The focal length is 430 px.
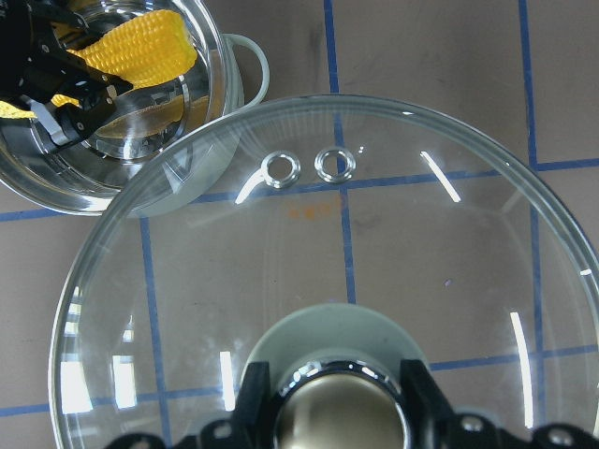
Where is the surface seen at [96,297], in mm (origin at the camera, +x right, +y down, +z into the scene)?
(-91, 33, 188)

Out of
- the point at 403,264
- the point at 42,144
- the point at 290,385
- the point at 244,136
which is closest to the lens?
the point at 290,385

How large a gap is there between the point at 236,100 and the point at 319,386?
1.099 feet

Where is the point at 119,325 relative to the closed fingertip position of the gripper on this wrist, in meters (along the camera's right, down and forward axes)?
(-0.097, -0.012, 0.040)

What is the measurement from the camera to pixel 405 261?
521mm

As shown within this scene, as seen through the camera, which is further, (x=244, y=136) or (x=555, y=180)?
(x=555, y=180)

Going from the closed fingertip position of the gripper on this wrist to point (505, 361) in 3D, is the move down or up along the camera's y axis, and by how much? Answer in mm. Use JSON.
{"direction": "down", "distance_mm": 113}

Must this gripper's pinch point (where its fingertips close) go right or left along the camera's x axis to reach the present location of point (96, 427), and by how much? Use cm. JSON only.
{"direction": "left", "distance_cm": 10.1}

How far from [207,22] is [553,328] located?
1.519ft

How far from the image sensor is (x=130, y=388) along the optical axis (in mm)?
244

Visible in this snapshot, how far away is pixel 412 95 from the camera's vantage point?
0.517m

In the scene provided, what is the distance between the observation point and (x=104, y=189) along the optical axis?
44.4cm

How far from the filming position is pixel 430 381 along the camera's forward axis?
13.6cm

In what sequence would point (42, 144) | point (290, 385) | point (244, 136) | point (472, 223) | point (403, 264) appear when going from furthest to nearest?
point (403, 264) → point (472, 223) → point (42, 144) → point (244, 136) → point (290, 385)

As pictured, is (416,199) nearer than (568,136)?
Yes

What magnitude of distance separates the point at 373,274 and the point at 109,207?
37.8cm

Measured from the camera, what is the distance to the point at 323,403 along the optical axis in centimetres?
12.5

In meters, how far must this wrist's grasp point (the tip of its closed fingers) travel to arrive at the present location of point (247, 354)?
0.100

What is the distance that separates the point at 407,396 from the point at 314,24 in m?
0.465

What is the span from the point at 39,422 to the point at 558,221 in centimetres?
60.5

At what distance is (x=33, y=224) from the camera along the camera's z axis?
1.671ft

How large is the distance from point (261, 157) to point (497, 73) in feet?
1.382

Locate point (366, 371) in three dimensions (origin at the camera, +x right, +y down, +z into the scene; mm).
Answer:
(18, 45, 129)

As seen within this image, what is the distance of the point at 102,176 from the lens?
18.03 inches

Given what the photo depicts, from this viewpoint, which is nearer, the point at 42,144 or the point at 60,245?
the point at 42,144

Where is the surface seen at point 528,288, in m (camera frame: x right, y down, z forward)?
(0.242, 0.073, 0.468)

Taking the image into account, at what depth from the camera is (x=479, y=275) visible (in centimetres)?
51.4
